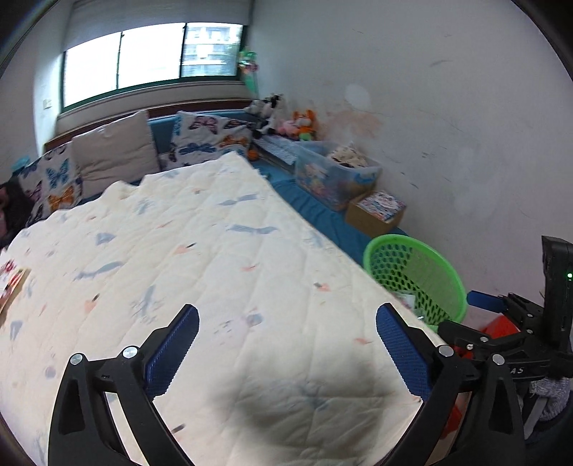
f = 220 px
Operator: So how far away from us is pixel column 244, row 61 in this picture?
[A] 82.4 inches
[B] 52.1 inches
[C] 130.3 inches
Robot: B
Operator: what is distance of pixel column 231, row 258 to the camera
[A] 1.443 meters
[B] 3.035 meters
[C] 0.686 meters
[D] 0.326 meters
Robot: D
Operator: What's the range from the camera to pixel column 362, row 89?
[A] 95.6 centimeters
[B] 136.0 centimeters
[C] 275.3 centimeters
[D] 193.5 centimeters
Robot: A
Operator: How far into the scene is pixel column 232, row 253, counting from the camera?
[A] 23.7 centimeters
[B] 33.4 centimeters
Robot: B
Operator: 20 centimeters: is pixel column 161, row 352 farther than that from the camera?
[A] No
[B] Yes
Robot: A
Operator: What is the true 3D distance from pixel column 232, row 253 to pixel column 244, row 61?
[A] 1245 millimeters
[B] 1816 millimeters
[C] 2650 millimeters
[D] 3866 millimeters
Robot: B
